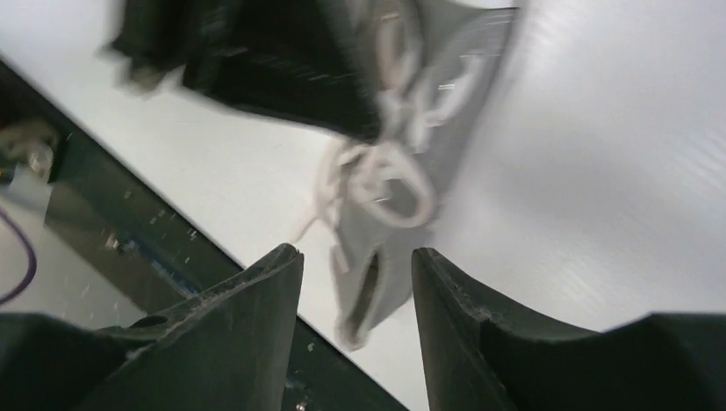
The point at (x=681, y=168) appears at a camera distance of 20.4 centimetres.
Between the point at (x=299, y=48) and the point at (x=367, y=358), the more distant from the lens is the point at (x=367, y=358).
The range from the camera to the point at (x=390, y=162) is 18.6 centimetres.
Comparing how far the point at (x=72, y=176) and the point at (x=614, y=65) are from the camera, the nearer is the point at (x=614, y=65).
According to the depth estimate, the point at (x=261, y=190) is 29.9 centimetres from the camera.
